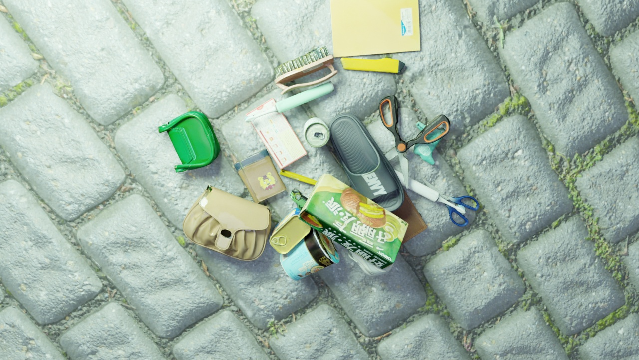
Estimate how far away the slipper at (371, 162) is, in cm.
107.8
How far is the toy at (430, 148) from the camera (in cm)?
112.0
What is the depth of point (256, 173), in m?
1.102
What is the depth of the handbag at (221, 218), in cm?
110.3
